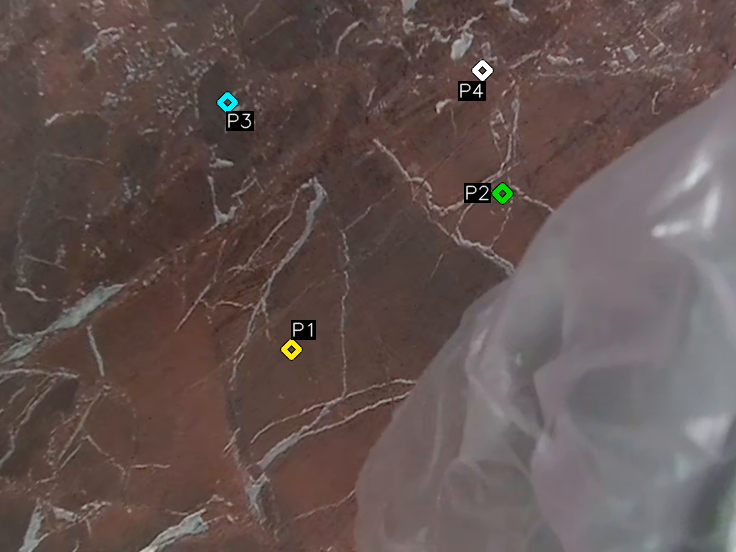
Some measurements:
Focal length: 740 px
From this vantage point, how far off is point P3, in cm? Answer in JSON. {"value_cm": 35}
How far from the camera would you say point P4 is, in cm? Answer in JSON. {"value_cm": 33}
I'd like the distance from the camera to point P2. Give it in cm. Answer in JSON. {"value_cm": 33}
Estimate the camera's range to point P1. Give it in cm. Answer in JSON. {"value_cm": 33}
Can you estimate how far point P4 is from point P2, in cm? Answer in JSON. {"value_cm": 5}
